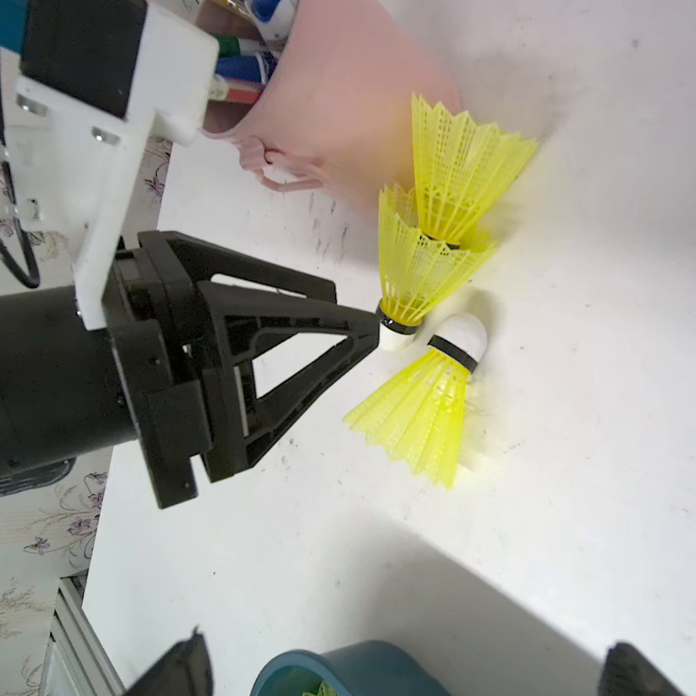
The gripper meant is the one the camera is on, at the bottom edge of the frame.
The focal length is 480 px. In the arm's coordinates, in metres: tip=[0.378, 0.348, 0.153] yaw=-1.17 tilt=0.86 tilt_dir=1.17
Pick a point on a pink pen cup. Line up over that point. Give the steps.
Pink pen cup: at (334, 79)
Going straight down, the gripper lands at: (602, 558)
Error right in the image ≈ -0.074 m
Error up in the image ≈ 0.185 m
Image right, in the arm's axes = (cos(yaw), sin(yaw)) = (cos(-1.17), sin(-1.17)) = (0.390, -0.921)
Image up, in the arm's axes = (-sin(yaw), cos(yaw)) = (0.921, 0.390)
Move = error right × image right + error up × image up = -0.074 × (0.390, -0.921) + 0.185 × (0.921, 0.390) = (0.142, 0.140) m
New position = tip + move = (0.378, 0.348) + (0.142, 0.140) = (0.520, 0.488) m
Length of the move = √(0.142² + 0.140²) = 0.199 m
Lined up already (within 0.02 m)? 0.199 ≥ 0.02, so no
